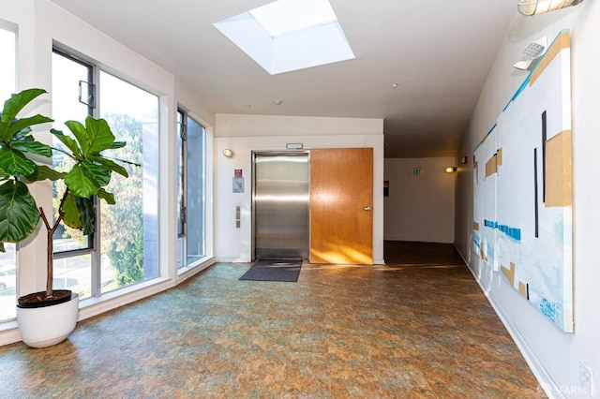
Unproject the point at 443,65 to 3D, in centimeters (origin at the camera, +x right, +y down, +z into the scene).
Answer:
(155, -145, 289)

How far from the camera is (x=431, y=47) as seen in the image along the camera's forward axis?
2.57 m

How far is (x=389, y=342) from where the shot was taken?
210 cm

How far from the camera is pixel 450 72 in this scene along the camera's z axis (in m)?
3.06

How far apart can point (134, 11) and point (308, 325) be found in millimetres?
3035

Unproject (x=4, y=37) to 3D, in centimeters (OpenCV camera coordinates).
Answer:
(-230, -126, 210)

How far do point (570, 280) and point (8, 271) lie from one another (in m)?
3.71

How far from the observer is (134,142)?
3119 mm

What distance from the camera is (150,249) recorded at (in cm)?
331

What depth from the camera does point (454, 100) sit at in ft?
12.8

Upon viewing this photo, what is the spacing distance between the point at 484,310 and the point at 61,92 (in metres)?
4.50

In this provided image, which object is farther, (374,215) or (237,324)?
(374,215)

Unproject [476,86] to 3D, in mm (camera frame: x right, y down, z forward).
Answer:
(2248, -1437, 3422)

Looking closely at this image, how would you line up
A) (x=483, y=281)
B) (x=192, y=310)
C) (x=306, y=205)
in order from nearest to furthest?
(x=192, y=310) < (x=483, y=281) < (x=306, y=205)

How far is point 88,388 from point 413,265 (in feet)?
14.6

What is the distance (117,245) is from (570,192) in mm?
3692

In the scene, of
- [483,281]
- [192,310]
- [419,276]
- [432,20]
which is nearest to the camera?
[432,20]

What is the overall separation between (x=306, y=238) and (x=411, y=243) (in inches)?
152

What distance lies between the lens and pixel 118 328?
2326 mm

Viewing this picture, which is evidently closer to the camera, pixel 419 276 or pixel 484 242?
pixel 484 242

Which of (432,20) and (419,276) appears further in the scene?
(419,276)

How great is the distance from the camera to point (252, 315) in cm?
261

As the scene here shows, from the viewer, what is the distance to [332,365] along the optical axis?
5.92 ft
